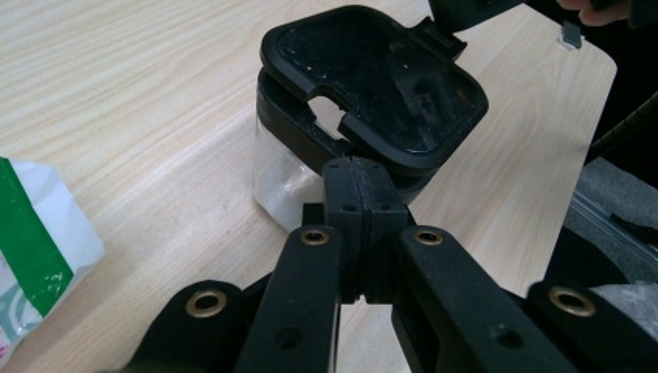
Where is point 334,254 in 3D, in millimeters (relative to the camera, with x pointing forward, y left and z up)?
(68, -1, -14)

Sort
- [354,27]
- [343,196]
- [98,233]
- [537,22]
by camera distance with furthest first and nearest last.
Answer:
[537,22]
[98,233]
[354,27]
[343,196]

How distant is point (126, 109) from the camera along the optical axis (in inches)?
7.71

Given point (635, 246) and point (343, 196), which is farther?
point (635, 246)

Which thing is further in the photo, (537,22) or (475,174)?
(537,22)

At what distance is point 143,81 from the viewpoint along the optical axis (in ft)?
0.688

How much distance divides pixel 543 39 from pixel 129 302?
439 millimetres

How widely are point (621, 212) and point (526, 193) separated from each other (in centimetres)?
122.4

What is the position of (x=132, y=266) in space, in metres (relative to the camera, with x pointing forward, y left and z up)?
(0.153, 0.089, -0.037)

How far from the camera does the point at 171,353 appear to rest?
49 millimetres

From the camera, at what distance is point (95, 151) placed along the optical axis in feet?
0.584

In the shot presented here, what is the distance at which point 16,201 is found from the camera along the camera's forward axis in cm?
10.8

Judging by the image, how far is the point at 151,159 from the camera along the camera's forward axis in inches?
7.20

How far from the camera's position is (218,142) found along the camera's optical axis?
19.8cm

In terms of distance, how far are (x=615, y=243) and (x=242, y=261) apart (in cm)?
129.5

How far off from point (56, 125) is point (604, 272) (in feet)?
1.353

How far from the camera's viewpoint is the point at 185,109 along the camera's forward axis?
8.09 inches
